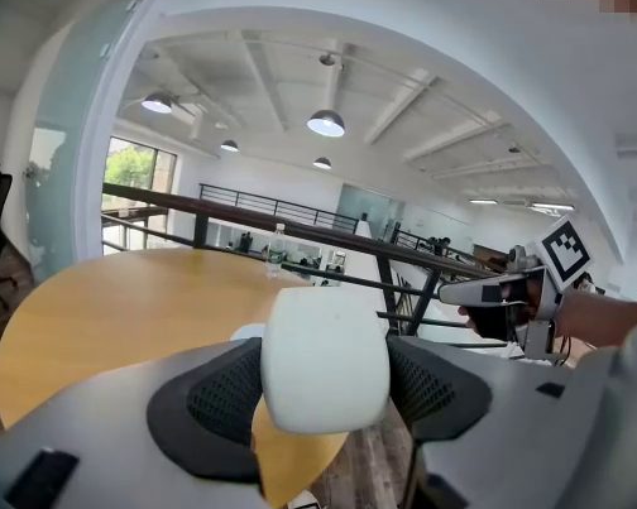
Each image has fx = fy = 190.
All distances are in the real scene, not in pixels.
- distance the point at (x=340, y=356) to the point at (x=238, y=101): 17.7 feet.
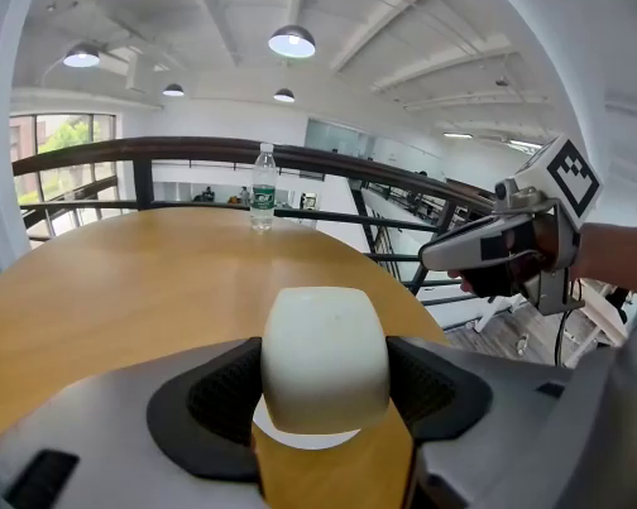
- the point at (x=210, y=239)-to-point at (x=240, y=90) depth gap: 10.5 feet.
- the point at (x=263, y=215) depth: 1.6 feet.
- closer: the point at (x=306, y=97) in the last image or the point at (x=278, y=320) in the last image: The point at (x=278, y=320) in the last image.
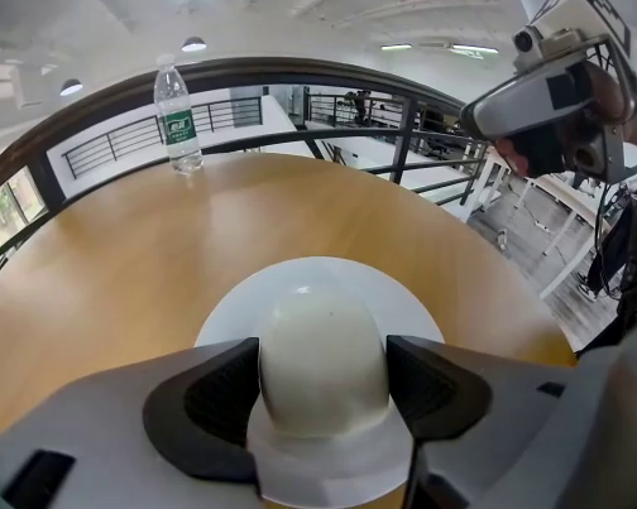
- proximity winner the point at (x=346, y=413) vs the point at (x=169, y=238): The point at (x=346, y=413).
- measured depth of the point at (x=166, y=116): 0.8 feet.
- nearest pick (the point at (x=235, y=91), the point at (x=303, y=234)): The point at (x=303, y=234).
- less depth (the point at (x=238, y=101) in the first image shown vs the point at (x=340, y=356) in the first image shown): The point at (x=340, y=356) in the first image shown.
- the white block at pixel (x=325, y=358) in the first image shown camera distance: 0.2 feet.
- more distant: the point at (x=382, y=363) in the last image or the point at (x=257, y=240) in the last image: The point at (x=257, y=240) in the last image.
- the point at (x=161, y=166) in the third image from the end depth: 12.2 feet.
